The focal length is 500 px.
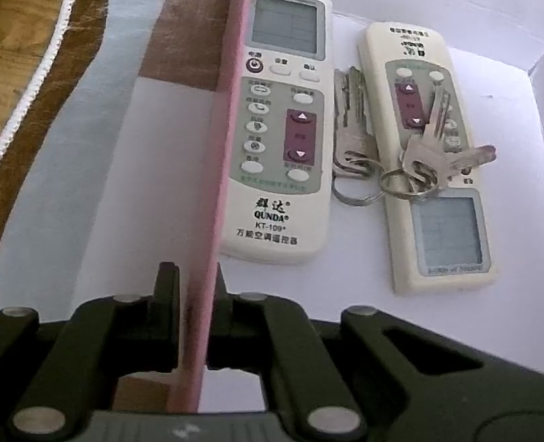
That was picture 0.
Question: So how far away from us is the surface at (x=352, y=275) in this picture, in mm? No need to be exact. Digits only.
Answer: 220

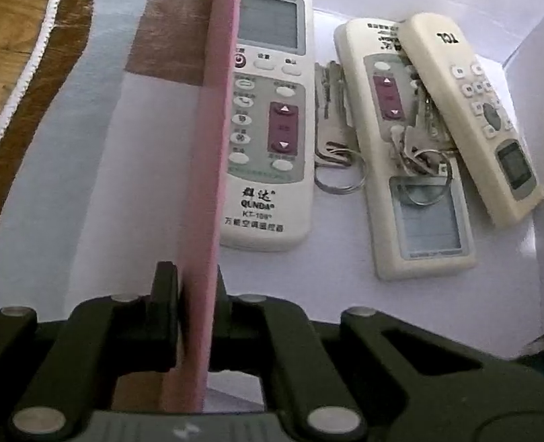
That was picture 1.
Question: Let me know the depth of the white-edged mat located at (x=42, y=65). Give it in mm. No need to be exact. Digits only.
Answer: 219

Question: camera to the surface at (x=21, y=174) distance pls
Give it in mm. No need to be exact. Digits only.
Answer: 203

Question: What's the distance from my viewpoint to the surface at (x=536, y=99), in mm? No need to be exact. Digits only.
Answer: 275

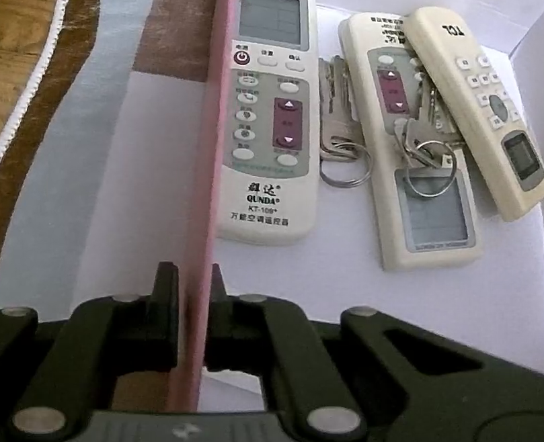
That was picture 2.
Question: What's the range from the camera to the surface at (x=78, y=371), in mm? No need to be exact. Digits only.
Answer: 71

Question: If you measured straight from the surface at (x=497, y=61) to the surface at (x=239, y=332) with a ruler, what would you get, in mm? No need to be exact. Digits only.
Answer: 274

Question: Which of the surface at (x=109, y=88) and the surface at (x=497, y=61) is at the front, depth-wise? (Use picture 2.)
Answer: surface at (x=109, y=88)

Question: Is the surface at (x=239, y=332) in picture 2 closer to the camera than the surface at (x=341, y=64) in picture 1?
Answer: yes

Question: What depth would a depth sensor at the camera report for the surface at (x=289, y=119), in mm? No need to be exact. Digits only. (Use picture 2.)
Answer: 235

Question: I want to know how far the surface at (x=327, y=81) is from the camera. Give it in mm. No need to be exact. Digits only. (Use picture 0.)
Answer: 237

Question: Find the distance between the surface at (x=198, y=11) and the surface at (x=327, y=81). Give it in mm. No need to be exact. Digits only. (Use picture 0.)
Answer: 75

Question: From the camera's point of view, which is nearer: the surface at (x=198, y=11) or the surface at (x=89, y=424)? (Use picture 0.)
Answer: surface at (x=89, y=424)

